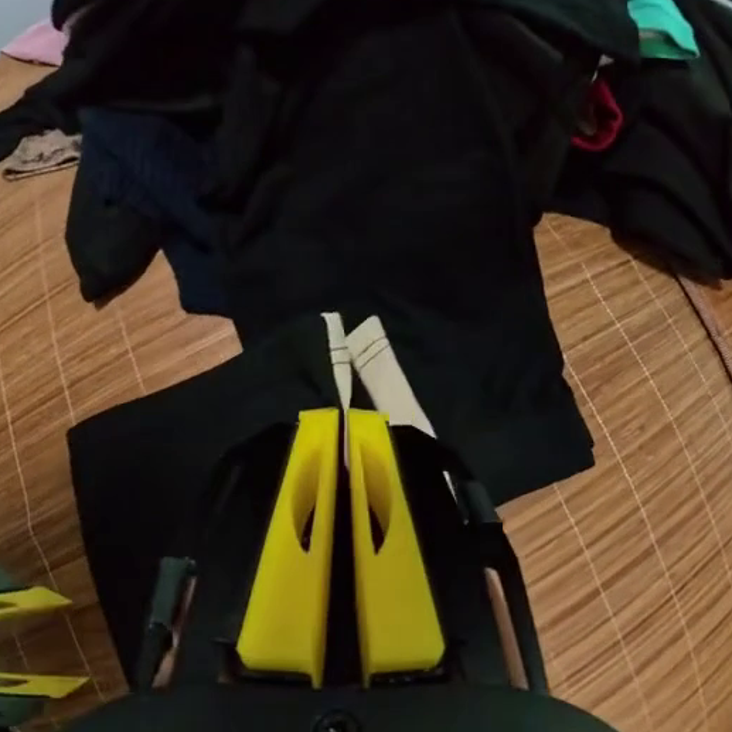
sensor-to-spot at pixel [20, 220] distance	32.3 centimeters
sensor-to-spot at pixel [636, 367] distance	26.8 centimeters
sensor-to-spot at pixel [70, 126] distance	36.1 centimeters
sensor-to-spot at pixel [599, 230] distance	32.6 centimeters
